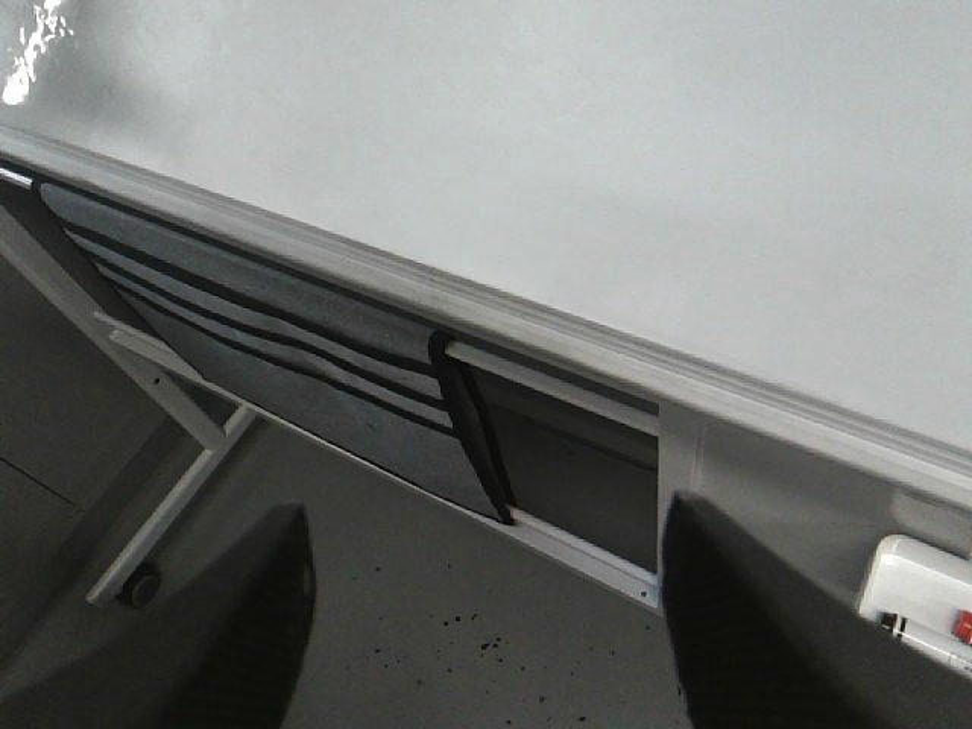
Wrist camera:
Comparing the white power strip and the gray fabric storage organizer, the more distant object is the gray fabric storage organizer.
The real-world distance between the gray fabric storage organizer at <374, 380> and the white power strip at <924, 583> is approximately 34.3 cm.
